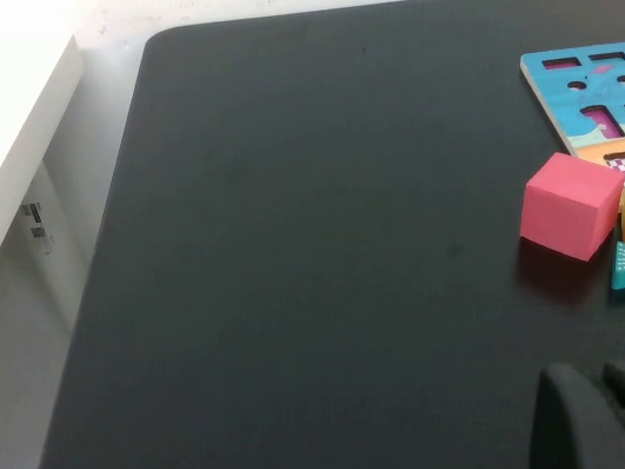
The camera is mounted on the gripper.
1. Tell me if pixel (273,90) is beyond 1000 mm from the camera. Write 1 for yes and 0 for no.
0
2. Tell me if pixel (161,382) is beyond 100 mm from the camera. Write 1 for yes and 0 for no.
1
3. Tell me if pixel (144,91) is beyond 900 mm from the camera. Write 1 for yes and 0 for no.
0
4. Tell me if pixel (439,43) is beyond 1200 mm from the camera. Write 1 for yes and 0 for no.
0
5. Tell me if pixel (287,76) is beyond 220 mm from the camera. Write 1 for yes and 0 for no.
1
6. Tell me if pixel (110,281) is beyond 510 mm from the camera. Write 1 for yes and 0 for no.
0
